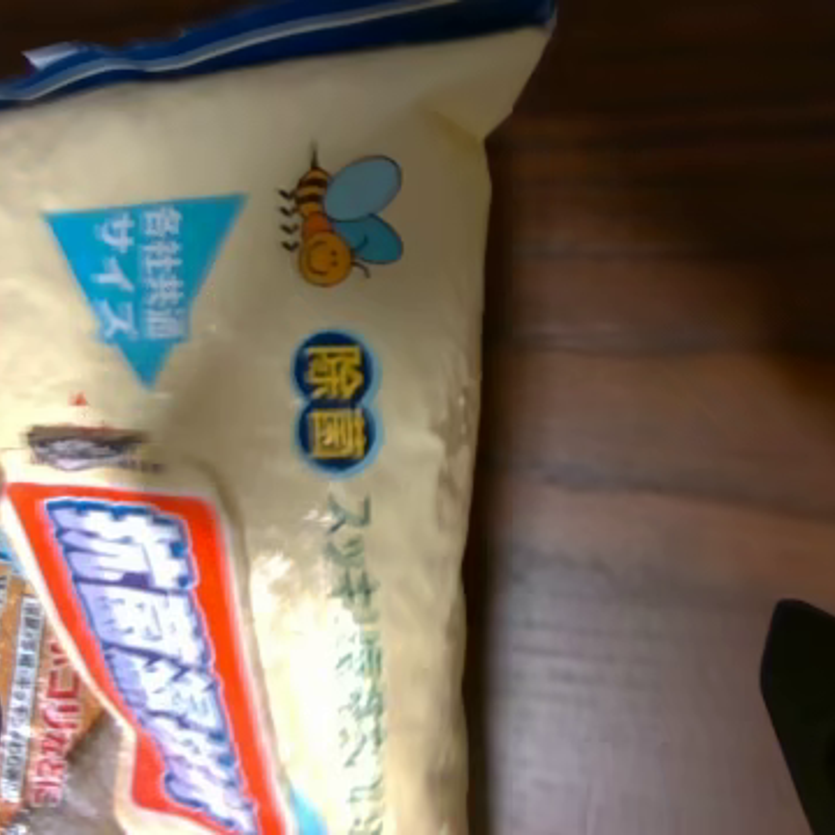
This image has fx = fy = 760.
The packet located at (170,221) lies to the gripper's left.
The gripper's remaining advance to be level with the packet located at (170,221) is thirty-four millimetres.
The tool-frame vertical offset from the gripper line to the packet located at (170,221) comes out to fifty-two millimetres up.
